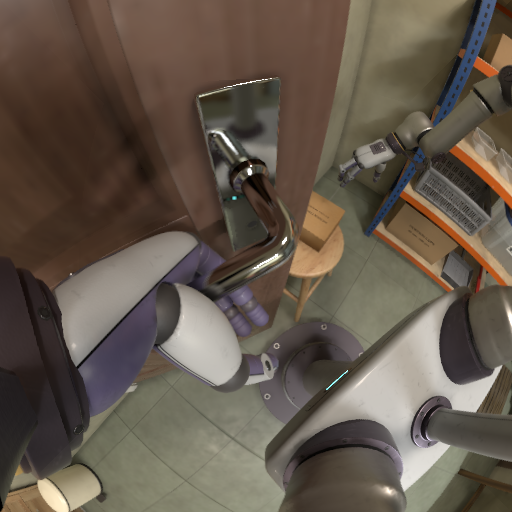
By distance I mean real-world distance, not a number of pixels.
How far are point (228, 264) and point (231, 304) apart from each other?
0.089 meters

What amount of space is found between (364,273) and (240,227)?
117.7cm

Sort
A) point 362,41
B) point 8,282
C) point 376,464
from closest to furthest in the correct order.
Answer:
point 8,282 < point 376,464 < point 362,41

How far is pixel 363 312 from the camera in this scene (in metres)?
1.077

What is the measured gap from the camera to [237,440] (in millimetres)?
826

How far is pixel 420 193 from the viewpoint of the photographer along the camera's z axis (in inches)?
32.75

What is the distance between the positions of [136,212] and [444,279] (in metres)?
1.516

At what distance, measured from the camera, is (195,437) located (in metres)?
0.828

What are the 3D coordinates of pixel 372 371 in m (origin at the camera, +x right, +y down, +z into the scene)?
(0.162, 0.161, 0.256)

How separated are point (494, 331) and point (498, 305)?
0.037 m

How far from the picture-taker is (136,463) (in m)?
0.728

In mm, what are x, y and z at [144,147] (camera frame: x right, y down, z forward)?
(-54, -53, 91)

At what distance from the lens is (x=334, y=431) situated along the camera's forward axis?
8.25 inches

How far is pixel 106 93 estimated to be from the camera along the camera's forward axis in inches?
2.50

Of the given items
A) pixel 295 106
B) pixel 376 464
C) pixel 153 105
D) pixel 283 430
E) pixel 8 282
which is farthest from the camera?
pixel 283 430

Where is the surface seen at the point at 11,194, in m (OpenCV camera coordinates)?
(-0.123, -0.031, 0.061)

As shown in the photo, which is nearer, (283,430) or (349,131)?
(283,430)

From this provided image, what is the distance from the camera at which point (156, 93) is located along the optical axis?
0.226 ft

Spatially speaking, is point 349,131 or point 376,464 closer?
point 376,464

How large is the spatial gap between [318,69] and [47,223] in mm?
173

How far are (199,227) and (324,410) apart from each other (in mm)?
273

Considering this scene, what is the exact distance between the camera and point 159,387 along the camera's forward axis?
3.079 ft

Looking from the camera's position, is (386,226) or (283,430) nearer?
(283,430)
